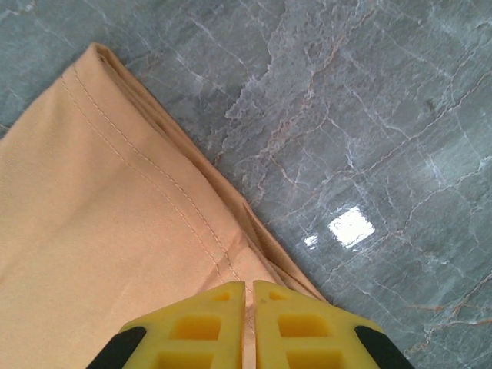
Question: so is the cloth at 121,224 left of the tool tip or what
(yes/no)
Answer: yes

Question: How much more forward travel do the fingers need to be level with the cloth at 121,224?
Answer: 39 millimeters

